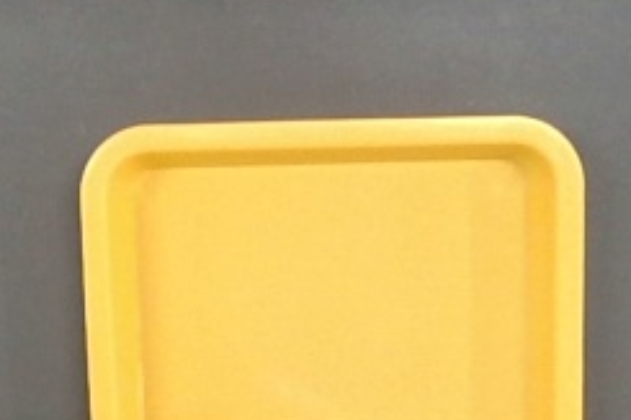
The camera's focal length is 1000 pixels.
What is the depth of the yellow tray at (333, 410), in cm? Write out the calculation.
True size ≈ 27.0 cm
Opposite edges: (91, 418), (583, 418)
Size in pixels = 583 − 91 = 492 px
Distance = focal length × true size ÷ size in pixels = 1000 × 27.0 ÷ 492 = 54.9 cm
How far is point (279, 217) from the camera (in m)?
0.560
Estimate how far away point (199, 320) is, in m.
0.568
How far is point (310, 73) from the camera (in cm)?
55.2
